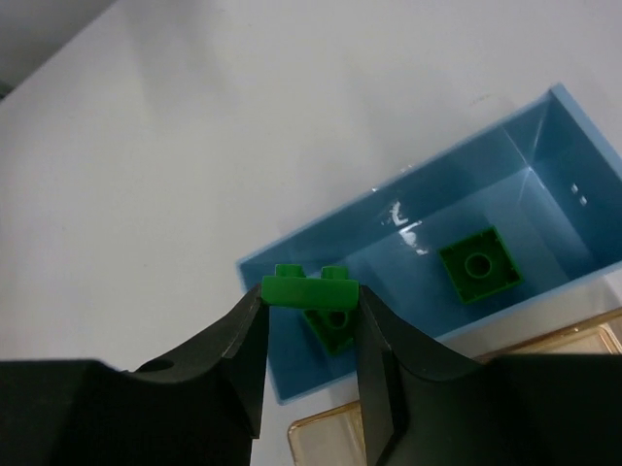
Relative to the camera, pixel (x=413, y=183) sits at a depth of 0.185 m.
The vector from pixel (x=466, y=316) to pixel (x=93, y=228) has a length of 0.333 m.
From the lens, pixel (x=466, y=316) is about 0.211 m away.
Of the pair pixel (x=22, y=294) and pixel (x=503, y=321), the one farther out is pixel (x=22, y=294).
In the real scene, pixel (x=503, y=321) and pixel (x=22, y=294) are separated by 0.434 m, point to point.
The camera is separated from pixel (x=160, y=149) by 0.344 m.
